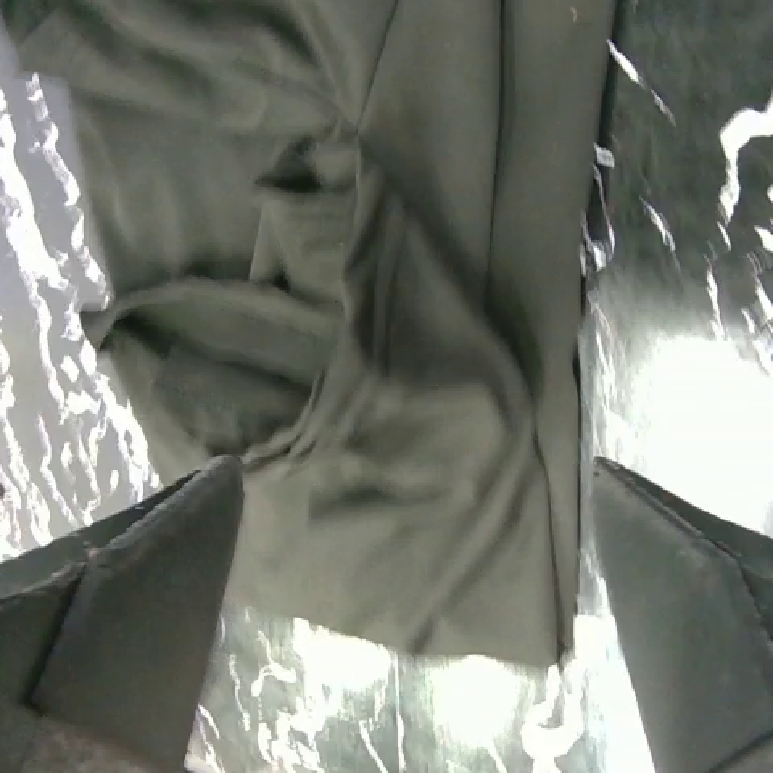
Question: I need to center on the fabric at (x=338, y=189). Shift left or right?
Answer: Left

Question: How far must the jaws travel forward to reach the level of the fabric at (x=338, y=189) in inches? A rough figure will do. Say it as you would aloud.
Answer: Four inches

